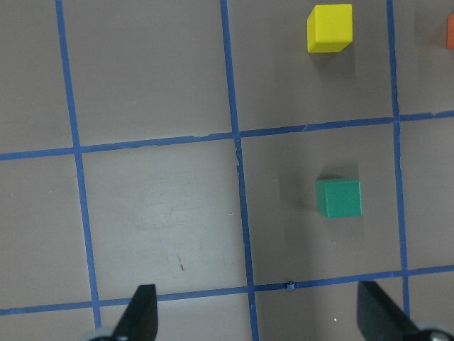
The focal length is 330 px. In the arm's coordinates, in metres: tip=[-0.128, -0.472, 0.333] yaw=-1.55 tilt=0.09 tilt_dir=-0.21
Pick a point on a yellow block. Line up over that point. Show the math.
Yellow block: at (330, 21)
Going straight down, the gripper lands at: (234, 205)
Error right in the picture ~ 0.129 m
Error up in the picture ~ 0.245 m
Picture right, in the arm's axes = (cos(yaw), sin(yaw)) = (cos(-1.55), sin(-1.55)) = (0.021, -1.000)
Picture up, in the arm's axes = (-sin(yaw), cos(yaw)) = (1.000, 0.021)
Move = error right * picture right + error up * picture up = 0.129 * (0.021, -1.000) + 0.245 * (1.000, 0.021) = (0.248, -0.124) m
Target = tip + move = (-0.128, -0.472) + (0.248, -0.124) = (0.120, -0.596) m
Distance to move = sqrt(0.248**2 + (-0.124)**2) = 0.277 m
Lined up already (within 0.02 m)? 0.277 >= 0.02, so no
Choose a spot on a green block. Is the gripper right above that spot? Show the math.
Green block: at (338, 195)
Going straight down, the gripper lands at: (234, 205)
Error right in the picture ~ 0.139 m
Error up in the picture ~ 0.016 m
Picture right, in the arm's axes = (cos(yaw), sin(yaw)) = (cos(-1.55), sin(-1.55)) = (0.021, -1.000)
Picture up, in the arm's axes = (-sin(yaw), cos(yaw)) = (1.000, 0.021)
Move = error right * picture right + error up * picture up = 0.139 * (0.021, -1.000) + 0.016 * (1.000, 0.021) = (0.019, -0.139) m
Target = tip + move = (-0.128, -0.472) + (0.019, -0.139) = (-0.109, -0.611) m
Distance to move = sqrt(0.019**2 + (-0.139)**2) = 0.140 m
Lined up (within 0.02 m)? 0.140 >= 0.02, so no
